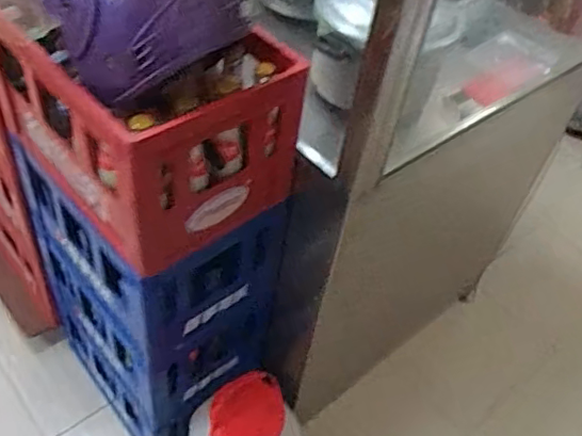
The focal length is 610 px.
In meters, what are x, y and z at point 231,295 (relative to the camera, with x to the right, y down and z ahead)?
(-0.107, 0.141, 1.100)

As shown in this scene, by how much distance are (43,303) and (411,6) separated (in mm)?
1286

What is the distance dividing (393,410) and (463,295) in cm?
49.1

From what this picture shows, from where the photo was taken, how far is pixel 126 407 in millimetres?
1454

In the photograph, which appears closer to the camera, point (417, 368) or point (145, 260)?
point (145, 260)

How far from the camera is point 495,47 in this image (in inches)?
48.59

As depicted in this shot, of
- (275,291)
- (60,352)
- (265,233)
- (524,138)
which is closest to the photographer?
(265,233)

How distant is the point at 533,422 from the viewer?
160.4 centimetres

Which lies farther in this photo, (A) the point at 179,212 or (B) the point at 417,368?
(B) the point at 417,368

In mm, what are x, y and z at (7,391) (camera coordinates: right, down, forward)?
(-729, 448, 1546)

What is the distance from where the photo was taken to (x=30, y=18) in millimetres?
918

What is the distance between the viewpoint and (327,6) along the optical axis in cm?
106.4

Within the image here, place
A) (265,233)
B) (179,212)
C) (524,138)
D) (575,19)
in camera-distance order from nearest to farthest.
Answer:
(179,212) < (265,233) < (524,138) < (575,19)

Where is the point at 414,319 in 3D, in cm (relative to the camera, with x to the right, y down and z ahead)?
(30.6, 25.2, 152.9)

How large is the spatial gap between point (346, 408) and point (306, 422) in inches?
4.84

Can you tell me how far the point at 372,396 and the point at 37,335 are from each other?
0.905 meters

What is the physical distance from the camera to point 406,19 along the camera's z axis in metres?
0.709

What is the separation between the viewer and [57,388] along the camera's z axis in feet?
5.021

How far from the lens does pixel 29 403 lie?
1.529 meters

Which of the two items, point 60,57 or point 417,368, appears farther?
point 417,368

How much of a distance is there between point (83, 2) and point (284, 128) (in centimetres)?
32.1

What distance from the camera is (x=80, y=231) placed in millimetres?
1040

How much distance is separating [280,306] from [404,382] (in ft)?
2.110
